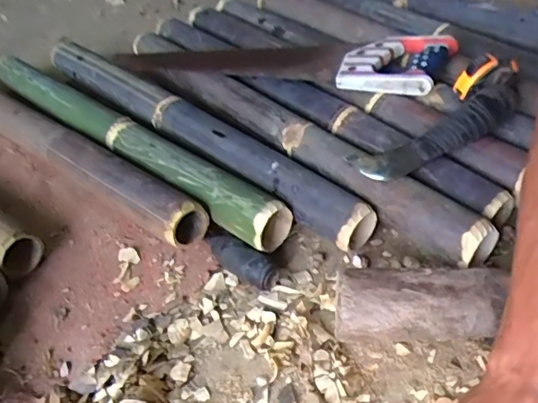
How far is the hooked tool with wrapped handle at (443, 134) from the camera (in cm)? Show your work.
Opposite edges: (360, 172), (518, 77)
Physical size ≈ 21.5 cm
Size in the image = √((518 − 360)² + (172 − 77)²) = 184 px
Focal length ≈ 510 px
Distance from the camera = focal length × physical size / size in the image = 510 × 21.5 / 184 = 59.6 cm
